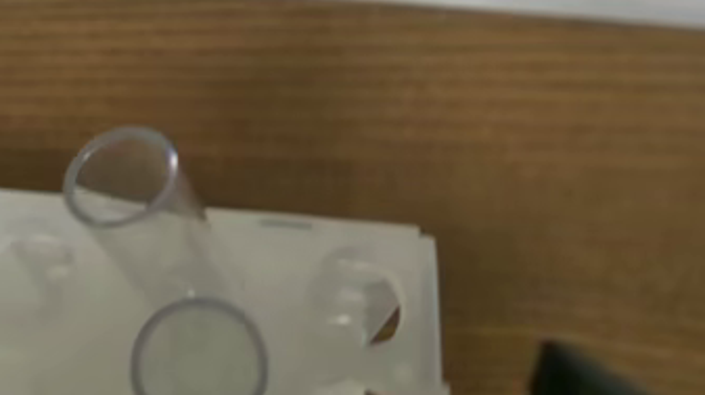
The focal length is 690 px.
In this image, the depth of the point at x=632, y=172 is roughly 28 cm.
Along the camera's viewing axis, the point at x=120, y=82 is 25 cm out.
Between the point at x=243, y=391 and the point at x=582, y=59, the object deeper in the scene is the point at x=582, y=59.
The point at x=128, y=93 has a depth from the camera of 25 cm.
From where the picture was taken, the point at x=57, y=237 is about 13 cm away.
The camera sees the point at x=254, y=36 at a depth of 28 cm.
